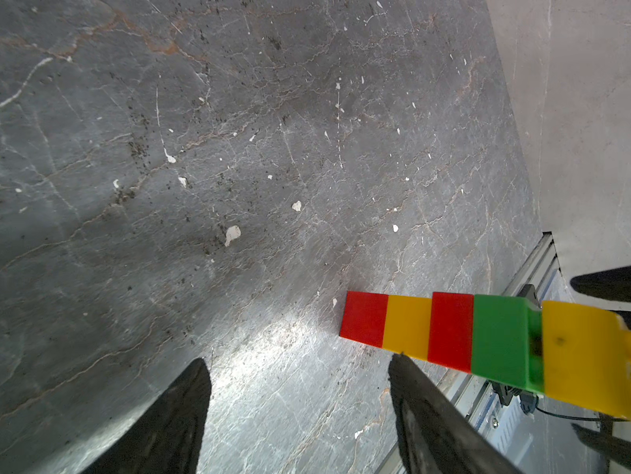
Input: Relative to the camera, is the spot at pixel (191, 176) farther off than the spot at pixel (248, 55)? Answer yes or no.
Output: No
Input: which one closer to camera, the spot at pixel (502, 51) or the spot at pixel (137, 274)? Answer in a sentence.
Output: Of the spot at pixel (502, 51) and the spot at pixel (137, 274), nearest the camera position is the spot at pixel (137, 274).
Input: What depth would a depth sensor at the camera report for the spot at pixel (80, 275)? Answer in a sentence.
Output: The camera depth at the spot at pixel (80, 275) is 10.9 cm.
